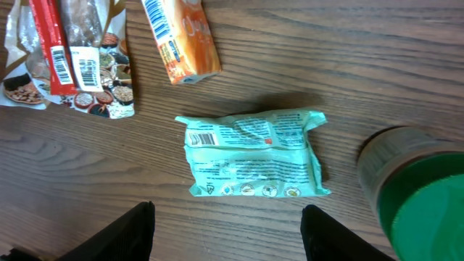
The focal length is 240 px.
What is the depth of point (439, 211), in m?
0.108
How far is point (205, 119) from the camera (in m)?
0.205
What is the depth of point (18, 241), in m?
0.369
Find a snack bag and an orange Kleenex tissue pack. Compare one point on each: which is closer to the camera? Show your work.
Snack bag: at (251, 159), depth ≈ 19.4 cm
Orange Kleenex tissue pack: at (176, 15), depth ≈ 15.4 cm
Depths: 15.4 < 19.4
Answer: orange Kleenex tissue pack
